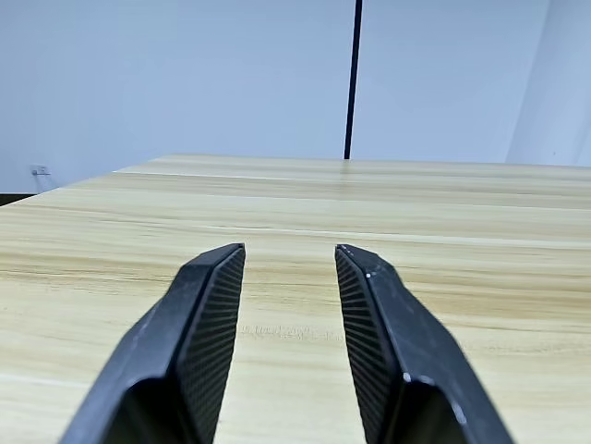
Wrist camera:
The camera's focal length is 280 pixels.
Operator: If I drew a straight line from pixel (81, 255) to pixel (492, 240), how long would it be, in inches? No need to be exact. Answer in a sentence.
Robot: The estimated distance from pixel (492, 240) to pixel (81, 255) is 16 inches.
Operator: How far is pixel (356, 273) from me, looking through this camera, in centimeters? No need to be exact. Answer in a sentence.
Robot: Measured from the camera, pixel (356, 273) is 8 centimeters away.
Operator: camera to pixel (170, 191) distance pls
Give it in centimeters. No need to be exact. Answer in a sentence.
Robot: From the viewpoint of this photo, pixel (170, 191) is 43 centimeters away.
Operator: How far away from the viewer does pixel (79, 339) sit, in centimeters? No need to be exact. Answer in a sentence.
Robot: The camera is separated from pixel (79, 339) by 15 centimeters.
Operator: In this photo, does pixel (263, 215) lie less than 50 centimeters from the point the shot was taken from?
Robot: Yes.
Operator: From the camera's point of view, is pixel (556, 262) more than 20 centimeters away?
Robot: Yes.
